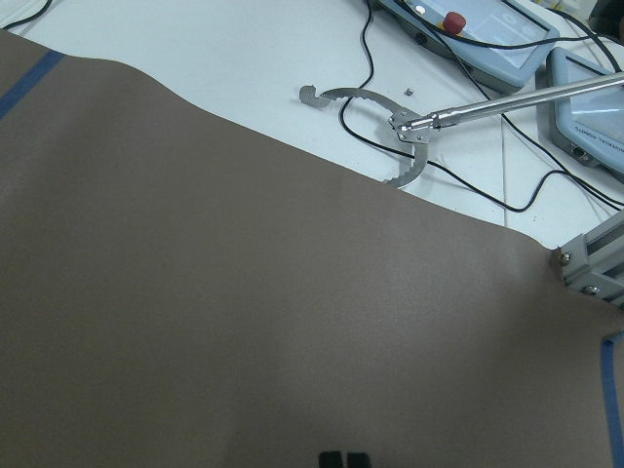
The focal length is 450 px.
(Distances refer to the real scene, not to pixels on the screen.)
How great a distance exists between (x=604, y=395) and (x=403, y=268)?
14.7 cm

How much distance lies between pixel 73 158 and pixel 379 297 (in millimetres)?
189

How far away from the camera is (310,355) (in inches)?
9.20

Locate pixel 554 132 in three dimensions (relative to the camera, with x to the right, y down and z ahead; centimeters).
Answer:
(32.3, -14.0, 60.6)

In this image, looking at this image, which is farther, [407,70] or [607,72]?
[607,72]

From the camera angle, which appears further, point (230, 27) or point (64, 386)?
point (230, 27)

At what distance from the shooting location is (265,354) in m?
0.227

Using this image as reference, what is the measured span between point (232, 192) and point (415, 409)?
158 millimetres

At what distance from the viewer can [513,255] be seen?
31.5 cm

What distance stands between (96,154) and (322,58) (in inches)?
14.23

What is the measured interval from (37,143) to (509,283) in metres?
0.299

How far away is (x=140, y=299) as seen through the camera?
0.222m

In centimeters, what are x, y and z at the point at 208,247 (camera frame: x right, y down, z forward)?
(-5.7, 0.6, 24.8)

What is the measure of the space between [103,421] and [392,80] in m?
0.504

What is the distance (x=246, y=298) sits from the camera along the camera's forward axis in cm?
23.9

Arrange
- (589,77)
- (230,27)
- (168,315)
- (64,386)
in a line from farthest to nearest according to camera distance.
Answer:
(589,77), (230,27), (168,315), (64,386)

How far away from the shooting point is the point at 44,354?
0.644 feet

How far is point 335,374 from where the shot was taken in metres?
0.233

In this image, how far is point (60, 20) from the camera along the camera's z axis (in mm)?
451

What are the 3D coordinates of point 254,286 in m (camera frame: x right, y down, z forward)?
(-0.031, 0.027, 0.244)

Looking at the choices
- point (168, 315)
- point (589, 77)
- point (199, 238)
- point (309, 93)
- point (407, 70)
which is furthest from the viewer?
point (589, 77)

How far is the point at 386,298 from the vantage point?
0.874 ft

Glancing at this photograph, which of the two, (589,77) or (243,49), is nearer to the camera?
(243,49)
